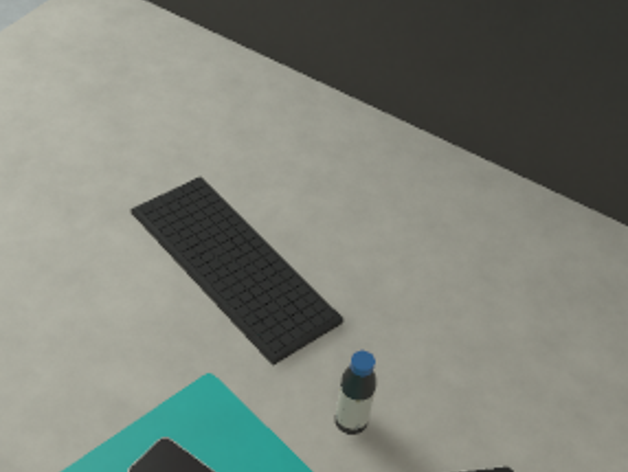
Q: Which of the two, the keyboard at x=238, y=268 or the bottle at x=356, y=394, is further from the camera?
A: The keyboard.
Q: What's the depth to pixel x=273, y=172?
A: Pixel x=273, y=172 sits about 1.6 m away.
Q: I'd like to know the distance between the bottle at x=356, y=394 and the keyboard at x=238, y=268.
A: Roughly 0.3 m in a straight line.
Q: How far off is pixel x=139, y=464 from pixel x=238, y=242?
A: That's roughly 0.4 m.
